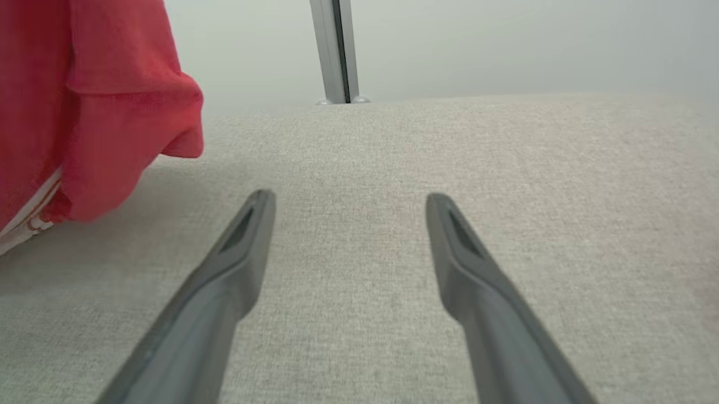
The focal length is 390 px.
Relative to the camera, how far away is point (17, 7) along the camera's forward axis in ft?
0.514

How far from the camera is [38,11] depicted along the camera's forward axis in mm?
163

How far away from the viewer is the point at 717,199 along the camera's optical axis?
238mm

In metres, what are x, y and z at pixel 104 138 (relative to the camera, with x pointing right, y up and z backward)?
(-0.142, 0.036, -0.209)

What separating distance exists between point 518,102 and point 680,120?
0.135 meters

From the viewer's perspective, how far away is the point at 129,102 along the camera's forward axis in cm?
20.5

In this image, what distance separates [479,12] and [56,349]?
656 millimetres

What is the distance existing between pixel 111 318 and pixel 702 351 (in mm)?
288

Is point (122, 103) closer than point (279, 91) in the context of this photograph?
Yes

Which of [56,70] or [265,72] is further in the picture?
[265,72]

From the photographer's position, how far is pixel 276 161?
1.029ft

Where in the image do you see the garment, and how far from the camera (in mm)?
(50, 70), 180 mm

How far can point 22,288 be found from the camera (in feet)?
0.754

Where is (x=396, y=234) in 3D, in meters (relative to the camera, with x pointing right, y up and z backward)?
(0.022, -0.019, -0.236)

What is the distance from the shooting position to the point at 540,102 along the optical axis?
0.374m

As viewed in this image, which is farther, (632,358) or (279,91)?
(279,91)

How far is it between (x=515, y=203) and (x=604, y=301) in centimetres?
7.9

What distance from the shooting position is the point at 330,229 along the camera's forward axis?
0.244 meters
